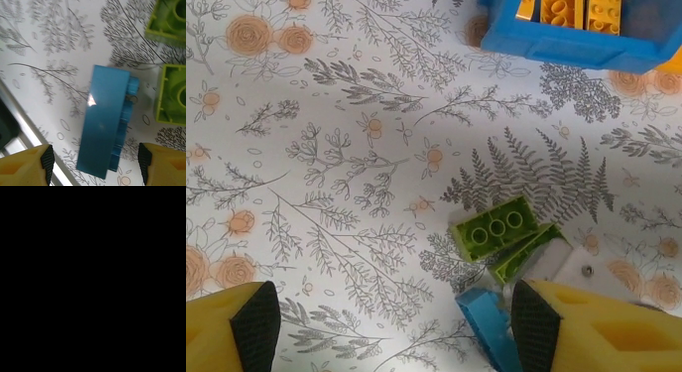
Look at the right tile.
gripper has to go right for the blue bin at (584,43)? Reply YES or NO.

YES.

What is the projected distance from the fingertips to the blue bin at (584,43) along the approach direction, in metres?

Roughly 0.250 metres.

